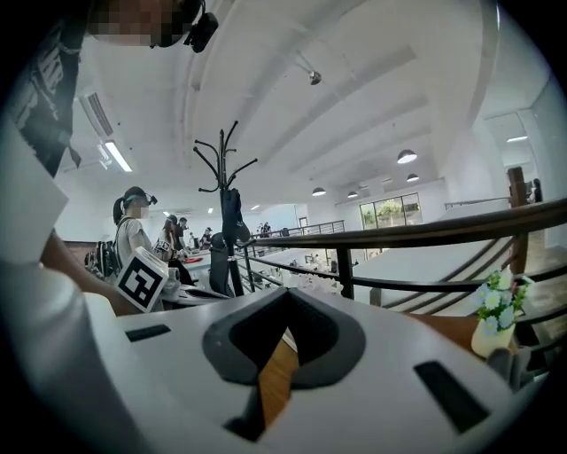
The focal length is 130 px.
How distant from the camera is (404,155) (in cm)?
224.1

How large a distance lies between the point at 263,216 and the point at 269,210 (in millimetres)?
389

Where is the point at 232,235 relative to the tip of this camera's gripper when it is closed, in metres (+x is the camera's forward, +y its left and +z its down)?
(0.516, 0.255, 0.003)

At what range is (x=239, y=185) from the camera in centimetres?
468.8

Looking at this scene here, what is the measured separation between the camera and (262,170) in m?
4.834

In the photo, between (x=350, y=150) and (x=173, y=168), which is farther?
(x=350, y=150)

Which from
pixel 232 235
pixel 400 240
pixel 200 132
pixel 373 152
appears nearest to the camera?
pixel 400 240

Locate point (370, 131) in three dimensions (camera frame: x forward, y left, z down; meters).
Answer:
(2.985, -2.385, -2.617)

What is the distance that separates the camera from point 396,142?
3.102 m

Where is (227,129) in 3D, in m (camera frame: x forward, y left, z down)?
(2.641, 1.406, -2.228)

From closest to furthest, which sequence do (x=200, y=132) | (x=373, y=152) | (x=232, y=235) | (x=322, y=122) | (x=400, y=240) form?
1. (x=400, y=240)
2. (x=232, y=235)
3. (x=200, y=132)
4. (x=322, y=122)
5. (x=373, y=152)

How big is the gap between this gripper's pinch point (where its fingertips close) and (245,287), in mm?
2236

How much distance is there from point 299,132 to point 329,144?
1.185m

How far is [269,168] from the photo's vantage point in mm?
4811

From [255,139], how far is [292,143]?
1.115 m

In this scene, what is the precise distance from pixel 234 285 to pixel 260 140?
3.843m

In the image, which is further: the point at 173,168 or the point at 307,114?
the point at 173,168

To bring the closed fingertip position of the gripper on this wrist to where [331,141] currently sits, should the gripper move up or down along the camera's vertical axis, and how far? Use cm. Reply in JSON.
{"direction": "up", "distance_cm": 258.4}

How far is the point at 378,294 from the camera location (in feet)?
5.422

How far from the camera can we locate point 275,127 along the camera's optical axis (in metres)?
2.986

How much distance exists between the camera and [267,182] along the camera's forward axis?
503.4 cm

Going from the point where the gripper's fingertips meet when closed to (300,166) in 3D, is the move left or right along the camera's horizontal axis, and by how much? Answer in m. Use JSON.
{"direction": "right", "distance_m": 0.551}

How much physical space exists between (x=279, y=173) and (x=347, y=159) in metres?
2.661

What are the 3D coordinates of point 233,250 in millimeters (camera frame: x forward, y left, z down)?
(662, 276, 138)

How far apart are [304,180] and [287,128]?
105.33 inches

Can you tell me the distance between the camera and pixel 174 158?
2840 millimetres
